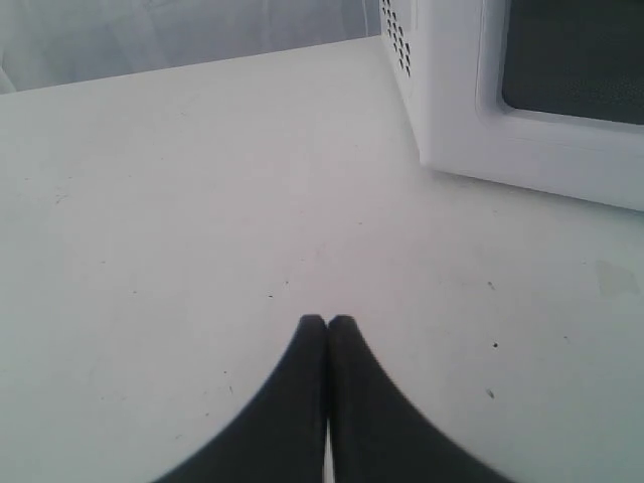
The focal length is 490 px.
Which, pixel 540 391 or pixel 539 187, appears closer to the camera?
pixel 540 391

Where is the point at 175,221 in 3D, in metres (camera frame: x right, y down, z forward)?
(-0.126, 0.002, 0.434)

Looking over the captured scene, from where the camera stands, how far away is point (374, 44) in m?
0.681

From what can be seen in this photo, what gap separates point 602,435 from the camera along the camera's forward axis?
24.1 cm

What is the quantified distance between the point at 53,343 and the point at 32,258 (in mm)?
119

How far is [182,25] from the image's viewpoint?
80.9 centimetres

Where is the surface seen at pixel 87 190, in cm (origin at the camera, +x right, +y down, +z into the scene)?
(-23.3, -2.8, 49.9)

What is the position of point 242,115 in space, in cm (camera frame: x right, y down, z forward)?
(-9.1, -12.1, 57.8)

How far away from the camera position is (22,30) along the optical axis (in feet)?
2.691

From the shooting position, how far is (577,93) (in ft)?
1.066

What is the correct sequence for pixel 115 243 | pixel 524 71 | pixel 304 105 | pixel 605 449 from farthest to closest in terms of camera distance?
1. pixel 304 105
2. pixel 115 243
3. pixel 524 71
4. pixel 605 449

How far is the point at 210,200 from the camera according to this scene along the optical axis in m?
0.452

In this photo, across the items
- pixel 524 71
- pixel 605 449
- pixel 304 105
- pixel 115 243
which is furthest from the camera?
pixel 304 105

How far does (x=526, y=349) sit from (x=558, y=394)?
3.1 cm

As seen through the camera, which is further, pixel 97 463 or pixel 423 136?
pixel 423 136

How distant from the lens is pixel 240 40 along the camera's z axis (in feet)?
2.673

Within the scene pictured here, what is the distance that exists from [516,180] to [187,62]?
632mm

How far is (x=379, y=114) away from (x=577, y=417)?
14.16 inches

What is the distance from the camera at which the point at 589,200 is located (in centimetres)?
37.7

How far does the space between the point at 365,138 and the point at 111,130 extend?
31.4 centimetres

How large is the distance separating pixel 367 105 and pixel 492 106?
0.213 meters

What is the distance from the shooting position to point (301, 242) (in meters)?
0.388
